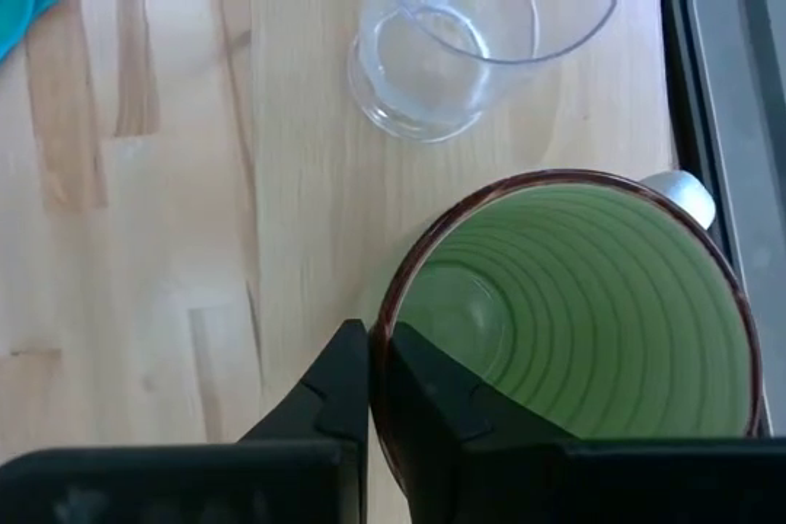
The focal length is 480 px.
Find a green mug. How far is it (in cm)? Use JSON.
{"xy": [565, 284], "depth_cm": 13.6}
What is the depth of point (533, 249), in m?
0.137
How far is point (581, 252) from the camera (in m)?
0.127
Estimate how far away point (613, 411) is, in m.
0.125
